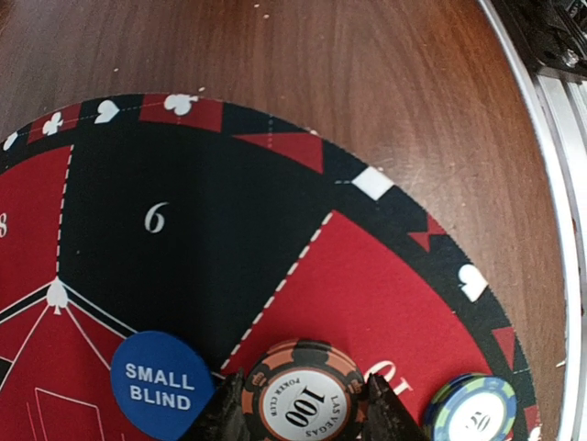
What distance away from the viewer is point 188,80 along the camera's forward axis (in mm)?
131

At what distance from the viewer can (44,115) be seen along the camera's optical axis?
0.432ft

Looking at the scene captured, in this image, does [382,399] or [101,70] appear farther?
[101,70]

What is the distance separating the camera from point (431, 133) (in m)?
0.12

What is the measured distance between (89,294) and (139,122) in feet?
0.27

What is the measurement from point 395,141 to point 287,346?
0.09 metres

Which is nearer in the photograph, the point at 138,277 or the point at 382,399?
the point at 382,399

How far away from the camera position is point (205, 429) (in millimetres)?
61

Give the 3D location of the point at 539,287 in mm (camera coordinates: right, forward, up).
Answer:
(111, 114, -27)

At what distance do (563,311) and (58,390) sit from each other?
0.831ft

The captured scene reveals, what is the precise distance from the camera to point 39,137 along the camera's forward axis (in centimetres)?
12.7

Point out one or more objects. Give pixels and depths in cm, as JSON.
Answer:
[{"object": "mat", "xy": [385, 294], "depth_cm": 11.2}, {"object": "blue disc", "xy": [162, 384], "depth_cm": 10.4}, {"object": "orange-rimmed chip", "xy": [302, 391], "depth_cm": 8.4}]

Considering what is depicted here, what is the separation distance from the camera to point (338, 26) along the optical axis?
13.6cm

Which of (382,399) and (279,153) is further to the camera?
(279,153)

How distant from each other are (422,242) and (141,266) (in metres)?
0.11

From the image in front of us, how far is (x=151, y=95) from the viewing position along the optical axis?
5.02 inches

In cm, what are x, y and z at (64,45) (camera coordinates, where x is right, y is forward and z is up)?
(-16.1, 14.1, 12.5)

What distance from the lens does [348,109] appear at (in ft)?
0.42
